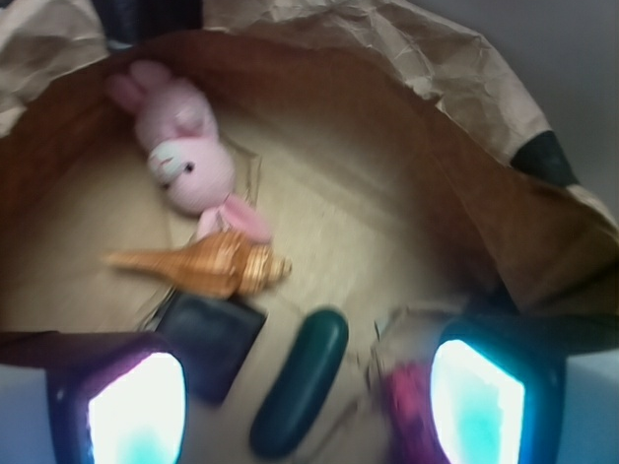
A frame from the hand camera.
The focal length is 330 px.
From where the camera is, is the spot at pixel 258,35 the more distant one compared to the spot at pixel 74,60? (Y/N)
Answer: Y
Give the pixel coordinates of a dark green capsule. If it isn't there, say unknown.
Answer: 299,380
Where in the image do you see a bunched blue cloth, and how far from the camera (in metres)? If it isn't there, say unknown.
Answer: unknown
